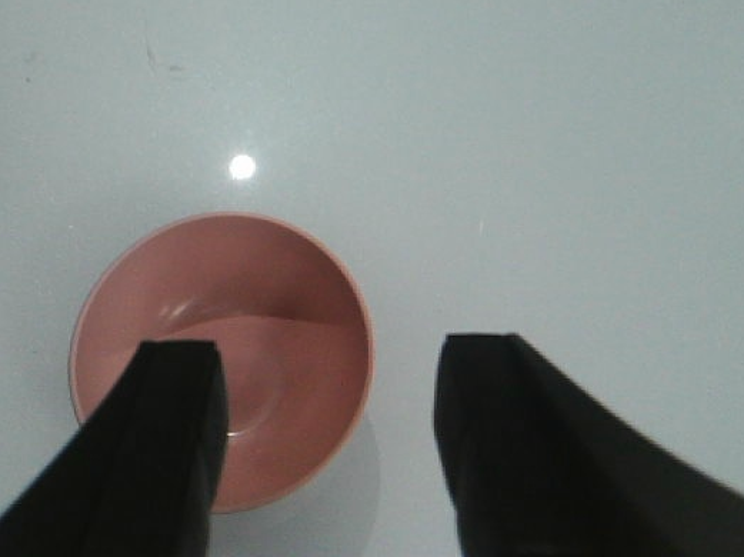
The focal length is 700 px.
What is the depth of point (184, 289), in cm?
34.9
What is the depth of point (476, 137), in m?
0.44
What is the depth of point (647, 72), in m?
0.47
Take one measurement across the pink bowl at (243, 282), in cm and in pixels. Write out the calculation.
Real span: about 13.1 cm
Edge pixels: (107, 271), (350, 430)
Apparent span = sqrt((350 - 107)^2 + (430 - 271)^2) = 290 px
